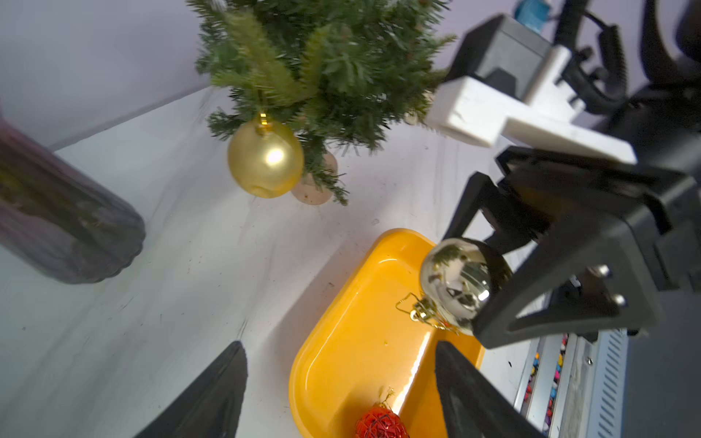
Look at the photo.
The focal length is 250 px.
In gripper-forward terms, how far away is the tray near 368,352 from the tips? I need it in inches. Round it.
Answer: Around 6 inches to go.
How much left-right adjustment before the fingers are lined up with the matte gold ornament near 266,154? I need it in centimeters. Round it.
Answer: For the matte gold ornament near 266,154: 6 centimeters to the left.
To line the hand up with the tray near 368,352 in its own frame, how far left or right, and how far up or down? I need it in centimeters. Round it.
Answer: In gripper coordinates, pointing the fingers straight at the tray near 368,352 calls for a shift of 3 centimeters to the right and 20 centimeters down.
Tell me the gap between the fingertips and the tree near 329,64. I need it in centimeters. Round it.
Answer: 15 centimeters.
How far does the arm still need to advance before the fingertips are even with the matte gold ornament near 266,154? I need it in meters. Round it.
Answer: Still 0.11 meters.
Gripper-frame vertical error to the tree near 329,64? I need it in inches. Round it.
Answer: The up/down move of the end effector in its own frame that lines it up with the tree near 329,64 is 4 inches up.
